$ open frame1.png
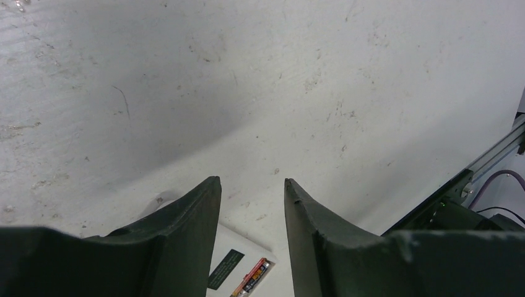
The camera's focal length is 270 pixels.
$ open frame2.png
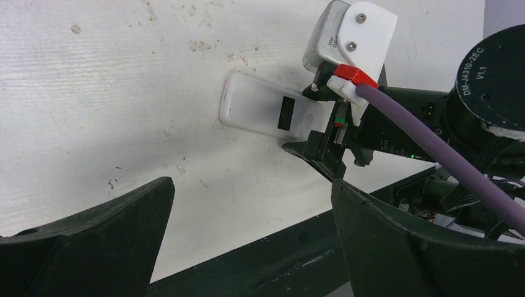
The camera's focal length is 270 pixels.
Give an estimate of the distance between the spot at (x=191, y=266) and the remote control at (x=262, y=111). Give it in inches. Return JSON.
{"value_in": 7.2}
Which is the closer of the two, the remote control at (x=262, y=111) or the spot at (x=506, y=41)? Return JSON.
{"value": "spot at (x=506, y=41)"}
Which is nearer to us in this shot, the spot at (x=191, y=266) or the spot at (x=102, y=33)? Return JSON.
{"value": "spot at (x=102, y=33)"}
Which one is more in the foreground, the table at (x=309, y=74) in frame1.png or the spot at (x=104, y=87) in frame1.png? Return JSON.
{"value": "spot at (x=104, y=87) in frame1.png"}
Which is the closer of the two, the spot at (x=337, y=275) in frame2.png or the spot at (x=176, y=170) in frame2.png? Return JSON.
{"value": "spot at (x=176, y=170) in frame2.png"}
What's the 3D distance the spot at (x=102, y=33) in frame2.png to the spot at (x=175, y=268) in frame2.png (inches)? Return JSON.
{"value_in": 9.1}
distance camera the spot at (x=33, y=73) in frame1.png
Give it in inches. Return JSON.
{"value_in": 4.9}
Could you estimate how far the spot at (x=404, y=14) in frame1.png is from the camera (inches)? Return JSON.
{"value_in": 9.2}
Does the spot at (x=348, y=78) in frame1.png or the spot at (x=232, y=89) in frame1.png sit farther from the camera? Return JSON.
{"value": "spot at (x=348, y=78) in frame1.png"}
